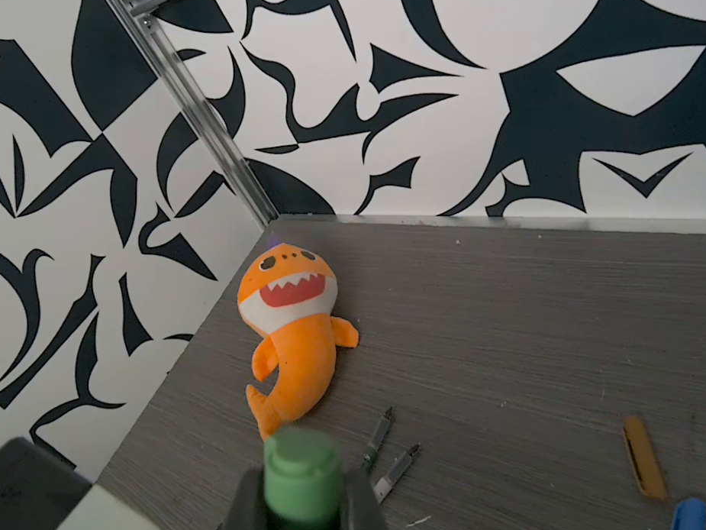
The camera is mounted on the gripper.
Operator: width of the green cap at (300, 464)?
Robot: 0.012 m
